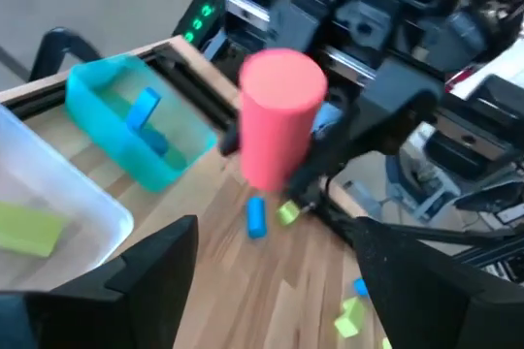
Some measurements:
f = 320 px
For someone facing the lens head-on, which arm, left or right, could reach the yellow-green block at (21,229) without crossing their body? Right.
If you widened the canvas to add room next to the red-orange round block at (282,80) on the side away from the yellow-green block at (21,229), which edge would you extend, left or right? Right.
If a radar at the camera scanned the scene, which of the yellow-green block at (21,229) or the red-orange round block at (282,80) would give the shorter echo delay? The red-orange round block.
